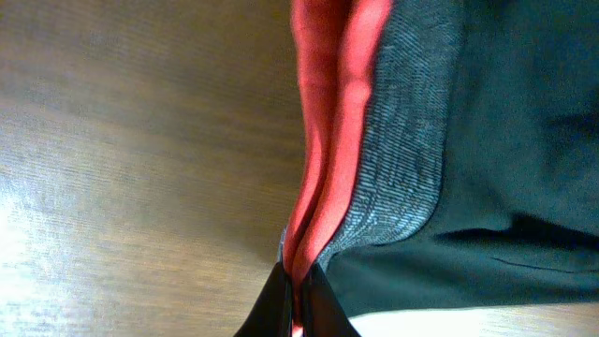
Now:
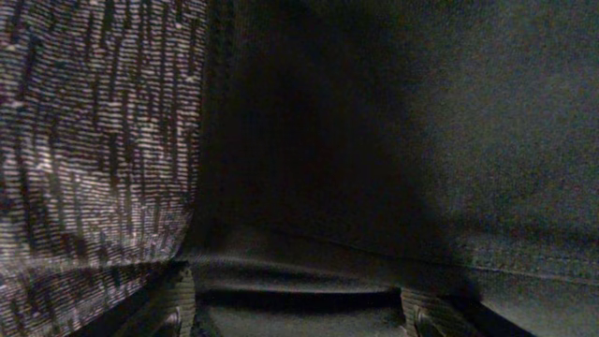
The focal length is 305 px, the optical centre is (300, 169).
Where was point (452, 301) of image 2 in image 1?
on the gripper
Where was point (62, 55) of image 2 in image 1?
out of view
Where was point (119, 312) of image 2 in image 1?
on the gripper
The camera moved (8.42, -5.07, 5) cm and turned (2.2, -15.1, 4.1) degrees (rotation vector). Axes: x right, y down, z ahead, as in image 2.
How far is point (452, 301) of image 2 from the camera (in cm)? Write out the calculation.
Same point in image 1: it moves with the camera, so can't triangulate
Estimated depth: about 6.7 cm
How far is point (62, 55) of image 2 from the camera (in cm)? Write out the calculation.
Same point in image 1: out of view, so can't triangulate
Estimated depth: about 7.4 cm
